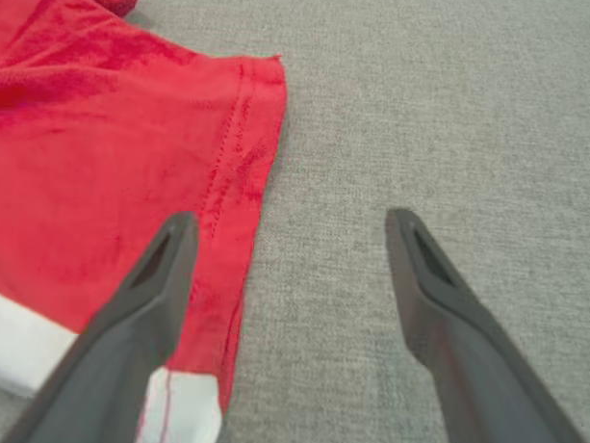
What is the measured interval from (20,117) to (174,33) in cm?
8.9

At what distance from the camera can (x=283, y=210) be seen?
0.161 metres

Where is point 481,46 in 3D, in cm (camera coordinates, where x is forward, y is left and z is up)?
(22.8, -9.0, 8.5)

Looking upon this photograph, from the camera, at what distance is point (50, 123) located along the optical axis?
0.163 metres

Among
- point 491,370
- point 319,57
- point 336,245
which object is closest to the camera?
point 491,370

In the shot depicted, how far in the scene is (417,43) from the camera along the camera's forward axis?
0.742 ft

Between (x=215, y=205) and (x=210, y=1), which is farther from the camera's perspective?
(x=210, y=1)

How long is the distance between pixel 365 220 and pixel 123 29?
0.416 ft

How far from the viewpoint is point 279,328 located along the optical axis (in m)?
0.138

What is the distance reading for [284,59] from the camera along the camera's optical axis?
21.2cm

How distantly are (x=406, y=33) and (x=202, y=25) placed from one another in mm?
101

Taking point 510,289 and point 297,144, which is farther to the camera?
point 297,144

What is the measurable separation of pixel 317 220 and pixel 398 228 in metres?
0.063

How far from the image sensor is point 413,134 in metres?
0.186

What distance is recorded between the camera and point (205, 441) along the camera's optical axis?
0.381 feet

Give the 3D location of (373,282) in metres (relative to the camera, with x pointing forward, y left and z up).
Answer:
(0.148, -0.024, -0.018)

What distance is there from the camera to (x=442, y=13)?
0.248 metres

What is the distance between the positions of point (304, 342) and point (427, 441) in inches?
1.54

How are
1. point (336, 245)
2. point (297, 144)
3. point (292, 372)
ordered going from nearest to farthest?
point (292, 372) → point (336, 245) → point (297, 144)

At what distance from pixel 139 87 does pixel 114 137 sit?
23mm

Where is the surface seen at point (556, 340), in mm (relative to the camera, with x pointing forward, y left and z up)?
(141, -75, -34)

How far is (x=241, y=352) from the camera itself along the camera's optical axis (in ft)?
0.439

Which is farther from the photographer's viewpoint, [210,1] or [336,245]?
[210,1]
